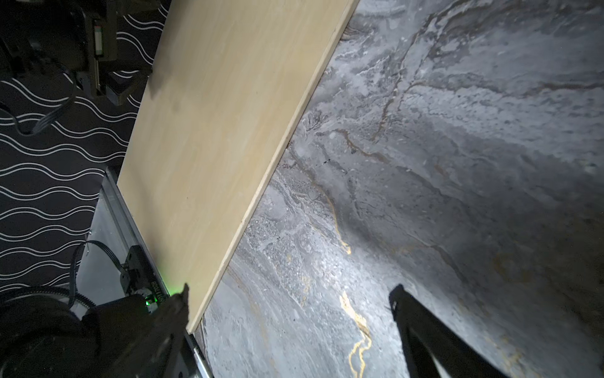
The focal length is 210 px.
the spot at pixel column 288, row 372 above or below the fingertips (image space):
below
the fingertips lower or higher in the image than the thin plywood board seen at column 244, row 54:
lower
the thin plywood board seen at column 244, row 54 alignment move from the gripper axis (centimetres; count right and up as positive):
(-5.3, 10.3)
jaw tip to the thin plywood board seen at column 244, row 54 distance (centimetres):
22.5
